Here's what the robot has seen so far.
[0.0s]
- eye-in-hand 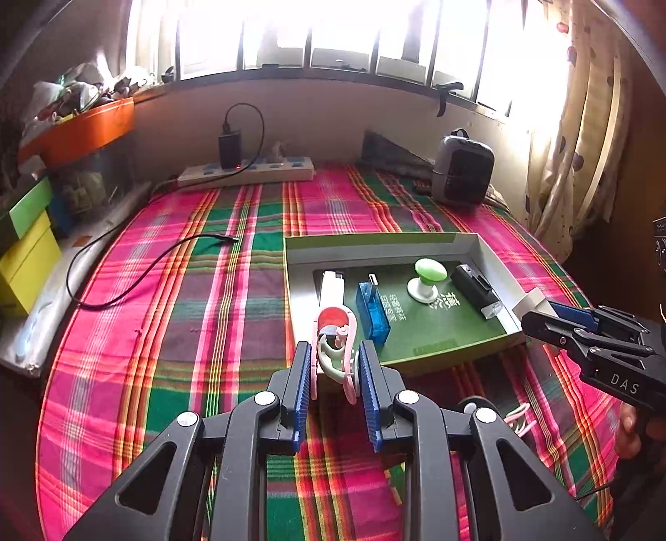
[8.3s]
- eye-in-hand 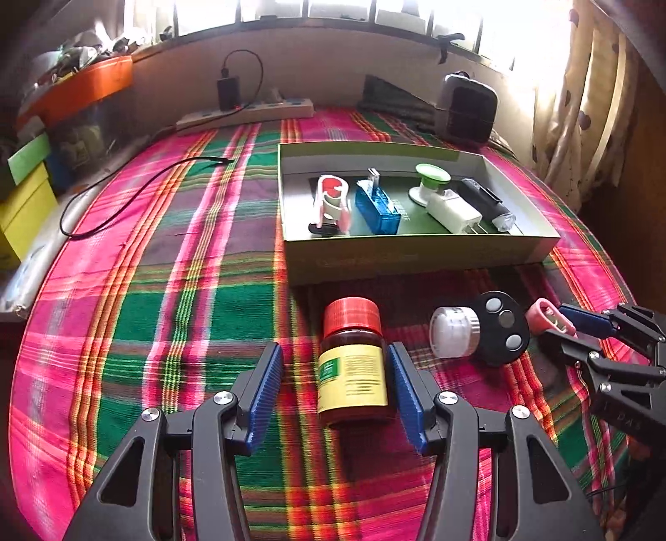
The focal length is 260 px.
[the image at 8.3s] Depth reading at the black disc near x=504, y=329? The black disc near x=504, y=329 sits about 12.3 cm away.
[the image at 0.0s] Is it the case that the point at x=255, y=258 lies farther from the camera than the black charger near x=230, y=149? no
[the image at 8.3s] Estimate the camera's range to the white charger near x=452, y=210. That's 18.7 cm.
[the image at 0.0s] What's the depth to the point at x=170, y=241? Close to 28.7 cm.
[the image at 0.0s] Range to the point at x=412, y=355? Close to 20.2 cm.
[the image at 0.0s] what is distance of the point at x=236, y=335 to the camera The point at x=236, y=335 sits about 20.3 cm away.
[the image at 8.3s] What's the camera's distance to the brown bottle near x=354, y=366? Roughly 9.8 cm from the viewpoint.
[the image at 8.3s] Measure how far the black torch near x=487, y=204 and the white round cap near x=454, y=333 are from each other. About 16.4 cm, straight-line.
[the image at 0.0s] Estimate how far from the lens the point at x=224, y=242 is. Its depth is about 29.0 cm.
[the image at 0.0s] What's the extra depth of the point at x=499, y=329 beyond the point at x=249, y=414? It's 16.1 cm deeper.
